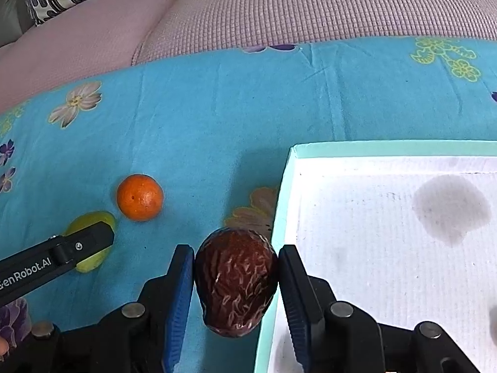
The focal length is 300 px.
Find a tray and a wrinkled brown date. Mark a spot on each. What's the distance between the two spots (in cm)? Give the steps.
Tray: at (466, 236), depth ≈ 14.6 cm
Wrinkled brown date: at (235, 265), depth ≈ 10.1 cm
Offset in the image plane ≈ 14.6 cm
Depth offset = 14.6 - 10.1 = 4.5 cm
Total distance = √(offset in the image plane² + depth offset²) = √(14.6² + 4.5²) = 15.3 cm
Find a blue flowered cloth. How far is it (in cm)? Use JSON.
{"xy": [213, 124], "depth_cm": 25.8}
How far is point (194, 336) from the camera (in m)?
0.16
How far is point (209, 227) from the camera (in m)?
0.21
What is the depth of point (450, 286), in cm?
13.5
